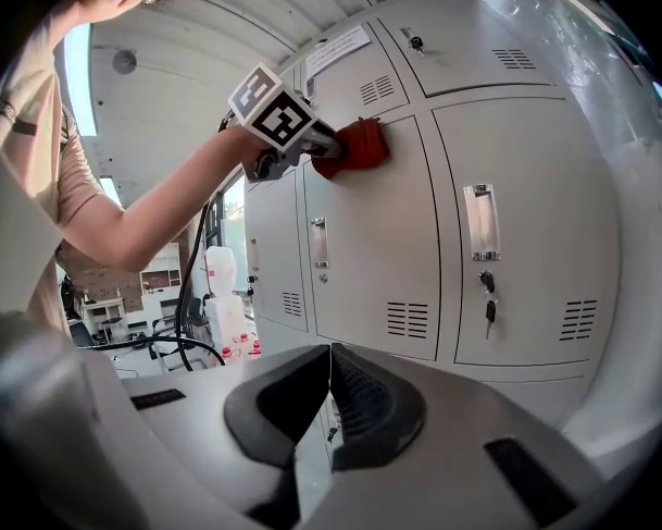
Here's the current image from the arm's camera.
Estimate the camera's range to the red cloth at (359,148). 238 mm.
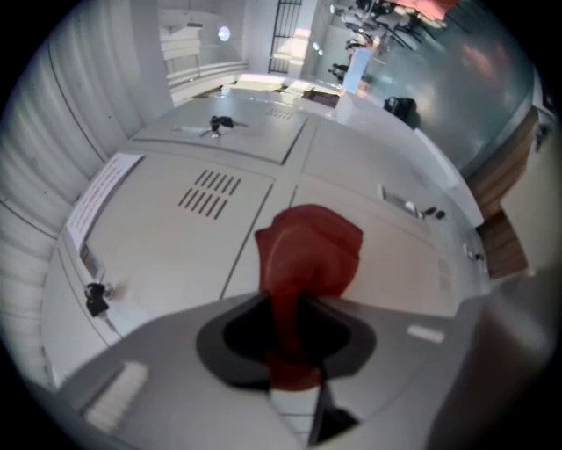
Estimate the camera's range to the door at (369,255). 145 mm.
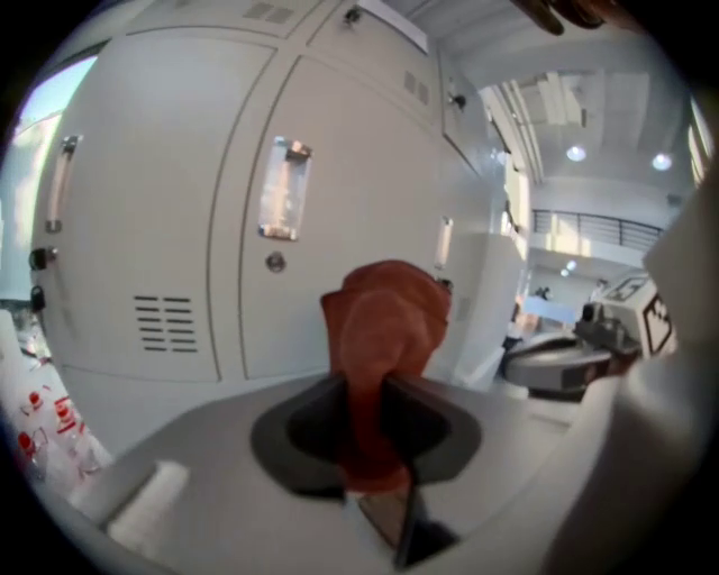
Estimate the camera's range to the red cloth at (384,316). 102 mm.
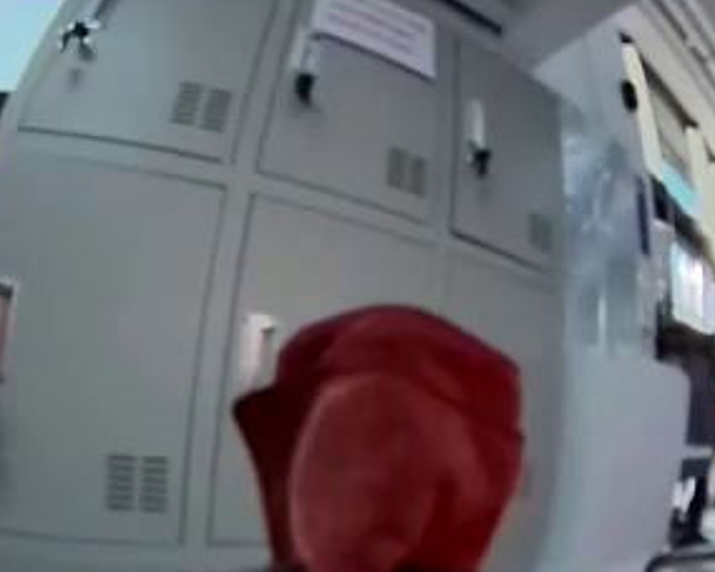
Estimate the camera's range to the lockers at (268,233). 449 mm.
